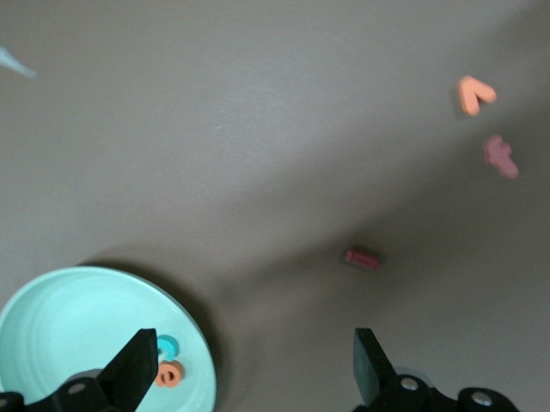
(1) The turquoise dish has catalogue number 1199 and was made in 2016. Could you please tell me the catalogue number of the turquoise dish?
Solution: The catalogue number of the turquoise dish is 1199.
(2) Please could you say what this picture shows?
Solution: The picture shows a gripper's two black fingers above a grey surface with a turquoise dish and several small colourful pieces.
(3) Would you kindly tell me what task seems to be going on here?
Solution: A gripper seems to be gathering small colourful pieces into a dish.
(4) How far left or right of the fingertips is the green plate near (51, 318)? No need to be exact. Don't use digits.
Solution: Twenty centimetres left.
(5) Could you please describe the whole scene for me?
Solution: A round, pale turquoise dish sits at the lower left of a plain grey surface, holding a small blue piece and a small orange piece. Three more small pieces, one orange, one pink and one dark red, lie on the surface to the right, and part of a pale blue object shows at the left edge. Two black gripper fingers reach in from the bottom, and soft shadows fall across the surface.
